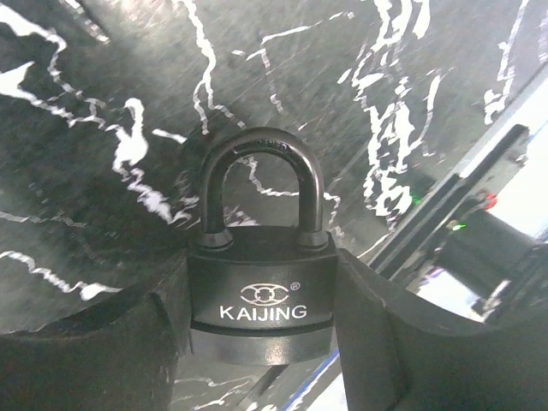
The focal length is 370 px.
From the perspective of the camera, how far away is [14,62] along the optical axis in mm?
81

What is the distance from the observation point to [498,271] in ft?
0.905

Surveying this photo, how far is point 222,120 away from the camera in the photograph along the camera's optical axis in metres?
0.124

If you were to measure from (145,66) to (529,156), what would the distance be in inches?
15.30

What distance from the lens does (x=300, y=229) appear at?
5.19 inches

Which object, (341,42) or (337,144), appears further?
(337,144)

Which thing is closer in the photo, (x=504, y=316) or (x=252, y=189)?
(x=252, y=189)

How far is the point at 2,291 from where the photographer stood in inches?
4.33

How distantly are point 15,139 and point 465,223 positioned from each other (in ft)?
0.975

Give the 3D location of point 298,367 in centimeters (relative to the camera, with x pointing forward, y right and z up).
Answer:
(32.0, 2.1, -14.1)

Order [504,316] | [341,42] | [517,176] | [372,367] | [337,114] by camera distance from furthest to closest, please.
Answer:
[517,176], [504,316], [337,114], [341,42], [372,367]

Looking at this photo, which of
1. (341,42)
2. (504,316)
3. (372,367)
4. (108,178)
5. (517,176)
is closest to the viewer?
(372,367)

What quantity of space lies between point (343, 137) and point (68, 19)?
0.384ft

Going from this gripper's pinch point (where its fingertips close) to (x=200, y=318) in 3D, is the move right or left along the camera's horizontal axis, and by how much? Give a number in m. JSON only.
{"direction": "left", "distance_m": 0.022}

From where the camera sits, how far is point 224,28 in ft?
0.349

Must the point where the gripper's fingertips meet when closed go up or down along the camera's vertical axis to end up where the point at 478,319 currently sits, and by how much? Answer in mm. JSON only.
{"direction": "down", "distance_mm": 68}

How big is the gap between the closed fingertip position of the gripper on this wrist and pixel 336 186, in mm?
61

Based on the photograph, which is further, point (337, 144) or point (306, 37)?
point (337, 144)

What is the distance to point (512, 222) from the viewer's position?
0.484m

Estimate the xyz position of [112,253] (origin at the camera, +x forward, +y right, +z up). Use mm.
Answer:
(127, -56, -17)

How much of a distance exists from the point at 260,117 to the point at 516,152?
0.295 meters

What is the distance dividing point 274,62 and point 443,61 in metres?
0.106

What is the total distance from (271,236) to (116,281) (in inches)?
2.34

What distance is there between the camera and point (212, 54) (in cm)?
10.9

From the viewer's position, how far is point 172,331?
0.104 m

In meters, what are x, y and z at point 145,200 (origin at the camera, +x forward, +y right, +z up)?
(0.123, -0.043, 0.002)

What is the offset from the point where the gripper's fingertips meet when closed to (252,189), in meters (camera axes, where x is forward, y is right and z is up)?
(0.003, -0.005, 0.027)
